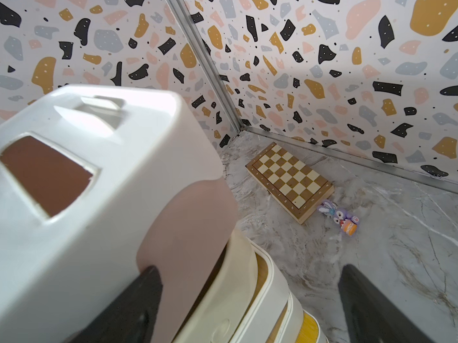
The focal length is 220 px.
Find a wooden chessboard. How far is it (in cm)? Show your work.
Location: (297, 186)
Edges: (272, 195), (304, 164)
Apparent span = sqrt((304 - 272)^2 + (195 - 164)^2) = 45 px
Actual span: about 12.0 cm
Distance = focal length * actual span / apparent span = 220 * 12.0 / 45 = 58.7 cm
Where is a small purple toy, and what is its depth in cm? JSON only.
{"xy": [349, 221], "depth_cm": 45.5}
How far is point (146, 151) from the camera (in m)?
0.089
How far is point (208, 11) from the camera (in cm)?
57.7
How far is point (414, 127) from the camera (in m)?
0.453
